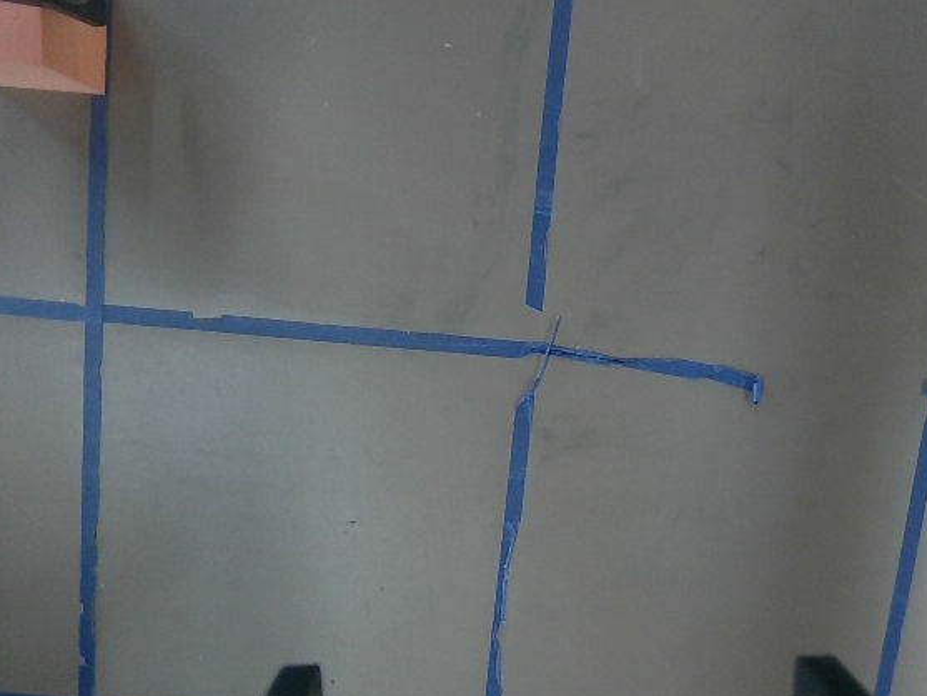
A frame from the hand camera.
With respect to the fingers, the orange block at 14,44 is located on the left.
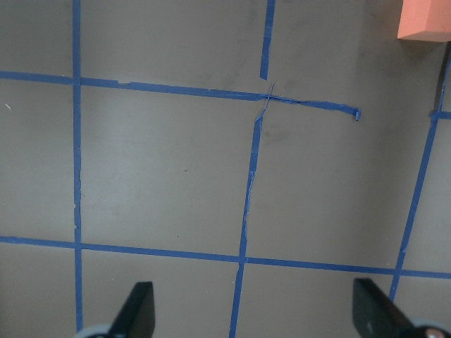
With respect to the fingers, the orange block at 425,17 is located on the right.
